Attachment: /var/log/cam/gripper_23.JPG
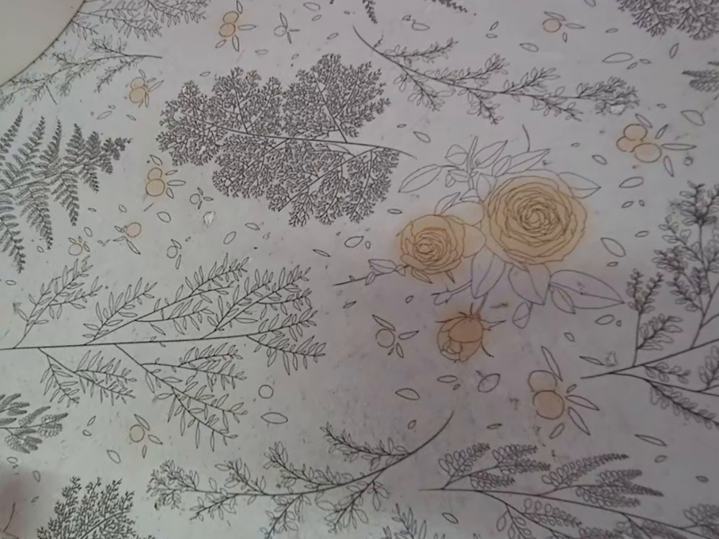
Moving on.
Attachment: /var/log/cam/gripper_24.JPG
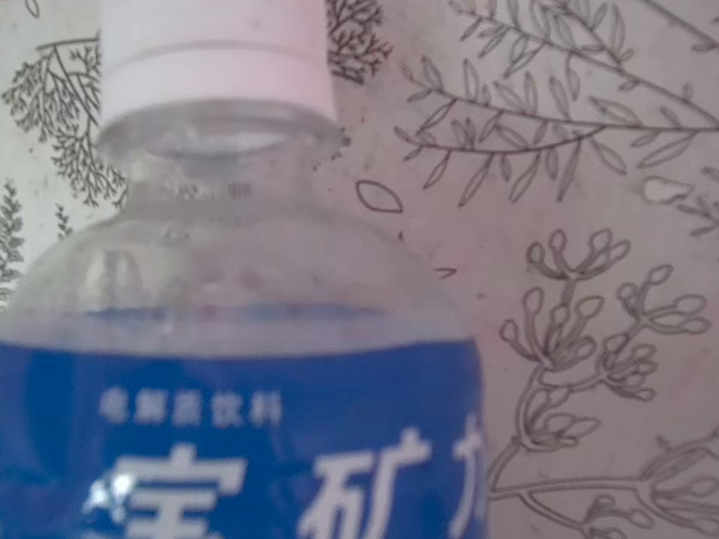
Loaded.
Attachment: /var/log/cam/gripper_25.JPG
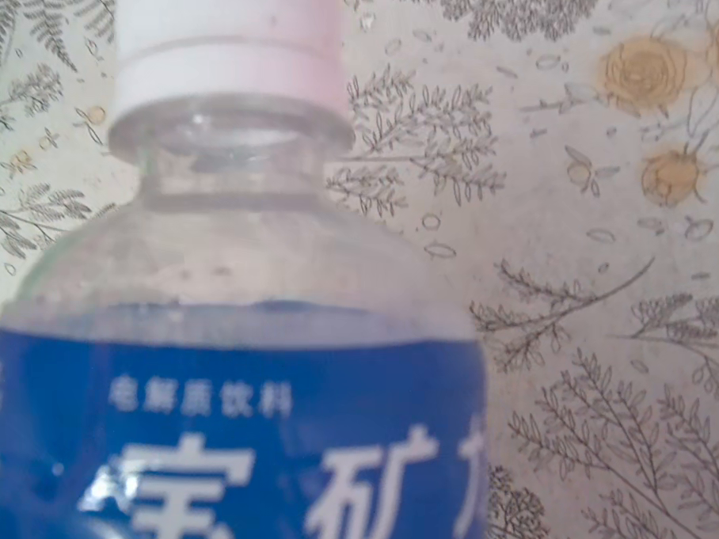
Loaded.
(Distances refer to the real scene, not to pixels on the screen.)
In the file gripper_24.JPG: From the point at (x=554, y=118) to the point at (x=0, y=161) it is 108 mm.
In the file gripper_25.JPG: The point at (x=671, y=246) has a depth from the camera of 216 mm.
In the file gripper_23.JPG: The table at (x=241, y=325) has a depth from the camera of 237 mm.
